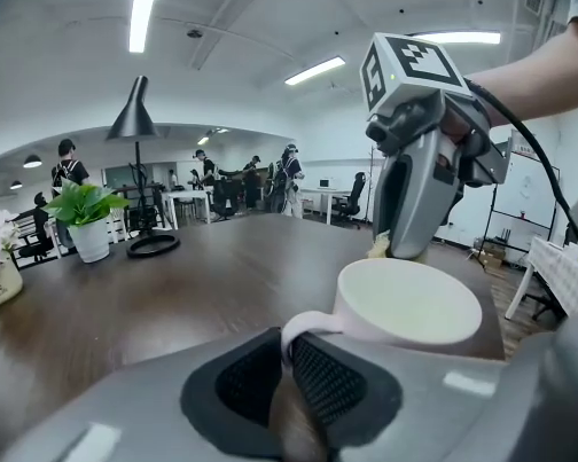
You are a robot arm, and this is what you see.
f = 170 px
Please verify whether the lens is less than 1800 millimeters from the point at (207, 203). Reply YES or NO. NO
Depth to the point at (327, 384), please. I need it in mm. 64 millimeters
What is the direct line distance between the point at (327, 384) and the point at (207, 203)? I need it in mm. 3583 millimeters
